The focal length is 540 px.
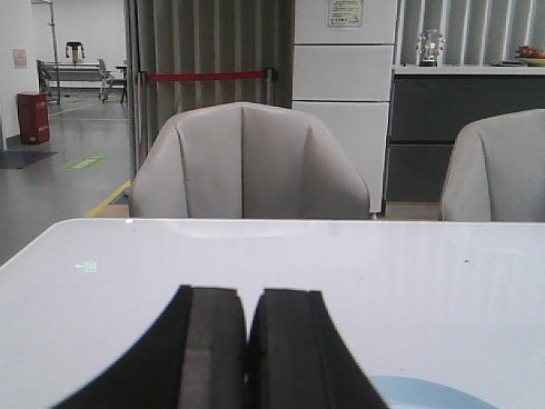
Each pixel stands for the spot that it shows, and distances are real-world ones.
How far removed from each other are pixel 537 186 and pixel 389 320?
661 mm

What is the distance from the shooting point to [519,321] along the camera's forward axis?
0.586 meters

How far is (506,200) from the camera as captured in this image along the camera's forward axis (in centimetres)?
107.8

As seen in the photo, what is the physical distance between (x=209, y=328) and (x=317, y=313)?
0.022m

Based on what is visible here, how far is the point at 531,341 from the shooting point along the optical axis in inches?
21.48

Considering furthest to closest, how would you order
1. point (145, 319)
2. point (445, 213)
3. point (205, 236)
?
1. point (445, 213)
2. point (205, 236)
3. point (145, 319)

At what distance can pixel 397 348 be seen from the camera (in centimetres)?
53.0

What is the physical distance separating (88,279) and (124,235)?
0.170m

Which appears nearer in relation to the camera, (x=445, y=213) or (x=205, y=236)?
(x=205, y=236)

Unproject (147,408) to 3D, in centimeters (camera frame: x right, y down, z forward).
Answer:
(-1.7, 2.8, 7.4)

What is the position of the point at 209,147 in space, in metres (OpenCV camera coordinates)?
(-0.134, -0.122, 1.156)

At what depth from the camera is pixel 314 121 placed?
119.0 centimetres

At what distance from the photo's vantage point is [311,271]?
27.87 inches

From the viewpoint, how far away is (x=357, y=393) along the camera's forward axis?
0.083 metres

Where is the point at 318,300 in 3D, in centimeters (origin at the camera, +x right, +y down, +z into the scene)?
(0.9, 2.0, 11.1)

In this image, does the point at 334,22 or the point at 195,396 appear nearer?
the point at 195,396

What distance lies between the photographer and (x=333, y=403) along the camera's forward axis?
0.263 ft

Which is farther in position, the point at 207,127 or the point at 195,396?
the point at 207,127

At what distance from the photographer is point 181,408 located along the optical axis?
77mm

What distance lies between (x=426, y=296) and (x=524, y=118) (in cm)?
63.6

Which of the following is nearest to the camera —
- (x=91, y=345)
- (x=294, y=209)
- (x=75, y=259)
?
(x=91, y=345)

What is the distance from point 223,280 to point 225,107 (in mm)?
611

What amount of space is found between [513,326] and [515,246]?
0.268 metres
